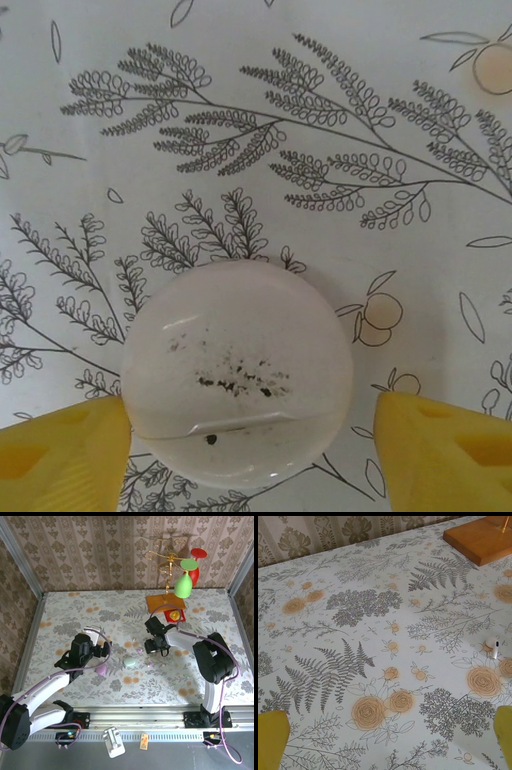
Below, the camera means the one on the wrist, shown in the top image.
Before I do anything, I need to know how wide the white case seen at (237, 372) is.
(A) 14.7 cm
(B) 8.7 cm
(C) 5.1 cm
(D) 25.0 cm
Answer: C
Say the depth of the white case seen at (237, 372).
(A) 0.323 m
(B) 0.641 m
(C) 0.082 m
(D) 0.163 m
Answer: C
